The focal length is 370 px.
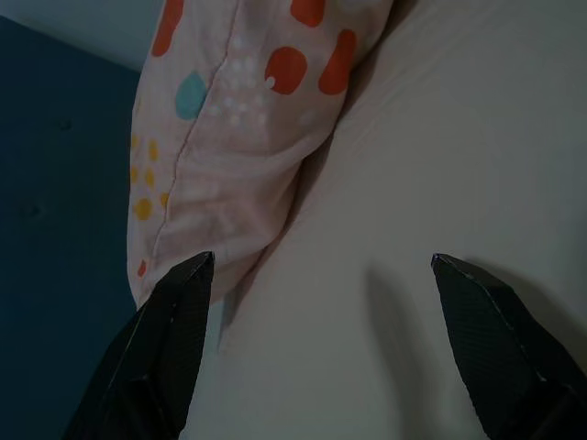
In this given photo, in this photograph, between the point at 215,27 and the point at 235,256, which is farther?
the point at 235,256

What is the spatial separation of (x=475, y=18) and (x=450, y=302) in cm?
12.5

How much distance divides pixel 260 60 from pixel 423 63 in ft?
0.287

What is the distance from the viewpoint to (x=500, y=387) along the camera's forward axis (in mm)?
77

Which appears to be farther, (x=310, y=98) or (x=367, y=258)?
(x=310, y=98)

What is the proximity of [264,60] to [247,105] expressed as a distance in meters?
0.028

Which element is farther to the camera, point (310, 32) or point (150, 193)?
point (150, 193)

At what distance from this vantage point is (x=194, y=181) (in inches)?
10.01

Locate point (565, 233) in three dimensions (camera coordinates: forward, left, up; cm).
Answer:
(10.0, -7.4, -0.4)

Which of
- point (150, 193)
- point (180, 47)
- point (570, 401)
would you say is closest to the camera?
point (570, 401)

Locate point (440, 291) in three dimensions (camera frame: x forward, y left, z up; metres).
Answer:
(0.109, -0.043, -0.022)

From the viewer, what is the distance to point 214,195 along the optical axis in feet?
0.862

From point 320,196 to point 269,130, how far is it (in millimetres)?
54

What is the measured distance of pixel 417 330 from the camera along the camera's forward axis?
13.7 centimetres

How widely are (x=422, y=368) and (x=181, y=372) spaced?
0.293 feet

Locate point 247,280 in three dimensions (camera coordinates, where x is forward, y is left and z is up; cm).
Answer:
(33.3, 4.2, -5.6)

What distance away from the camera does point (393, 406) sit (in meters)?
0.138

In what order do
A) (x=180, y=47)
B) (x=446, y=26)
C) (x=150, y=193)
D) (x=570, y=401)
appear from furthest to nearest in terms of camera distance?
1. (x=150, y=193)
2. (x=180, y=47)
3. (x=446, y=26)
4. (x=570, y=401)

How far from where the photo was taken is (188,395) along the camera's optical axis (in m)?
0.081

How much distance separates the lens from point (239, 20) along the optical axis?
19.7 cm

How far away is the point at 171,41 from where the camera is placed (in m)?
0.231

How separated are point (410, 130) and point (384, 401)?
118mm

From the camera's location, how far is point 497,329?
0.079 meters
